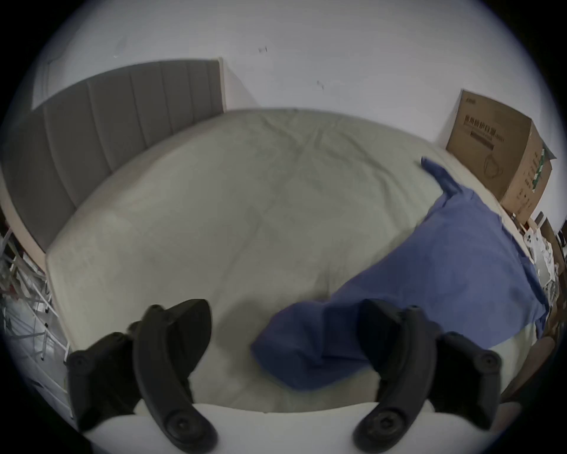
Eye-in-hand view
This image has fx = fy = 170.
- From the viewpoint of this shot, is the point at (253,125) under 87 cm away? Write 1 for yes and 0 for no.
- 1
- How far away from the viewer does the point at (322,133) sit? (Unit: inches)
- about 17 in
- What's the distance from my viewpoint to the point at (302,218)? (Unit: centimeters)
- about 18 cm
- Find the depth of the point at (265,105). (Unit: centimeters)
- about 85 cm
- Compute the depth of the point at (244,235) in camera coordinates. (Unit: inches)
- about 6 in
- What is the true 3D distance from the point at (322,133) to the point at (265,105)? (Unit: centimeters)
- about 68 cm
